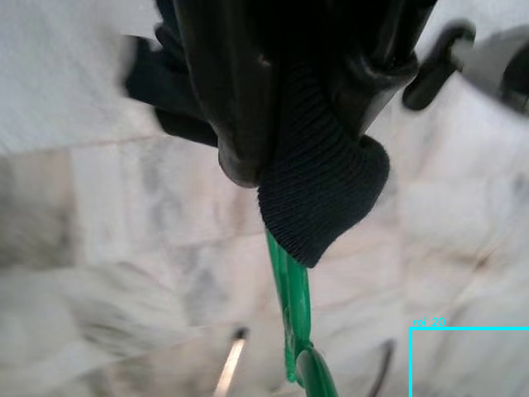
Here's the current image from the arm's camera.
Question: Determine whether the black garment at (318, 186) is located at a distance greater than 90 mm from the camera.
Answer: no

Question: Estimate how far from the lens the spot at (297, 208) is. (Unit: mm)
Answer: 71 mm, roughly.

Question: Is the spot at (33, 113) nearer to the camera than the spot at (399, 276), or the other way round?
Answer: The spot at (33, 113).

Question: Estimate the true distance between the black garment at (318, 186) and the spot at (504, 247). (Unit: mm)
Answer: Around 1054 mm.

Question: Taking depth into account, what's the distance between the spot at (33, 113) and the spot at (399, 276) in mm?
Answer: About 975 mm apart.

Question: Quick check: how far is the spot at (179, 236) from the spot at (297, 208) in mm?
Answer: roughly 787 mm

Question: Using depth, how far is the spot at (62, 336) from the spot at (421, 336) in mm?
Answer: ~1055 mm

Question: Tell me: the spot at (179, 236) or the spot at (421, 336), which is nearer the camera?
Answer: The spot at (179, 236) is closest.

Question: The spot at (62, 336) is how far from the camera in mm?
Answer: Somewhere near 936 mm.

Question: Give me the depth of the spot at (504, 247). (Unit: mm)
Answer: I'd estimate 890 mm.

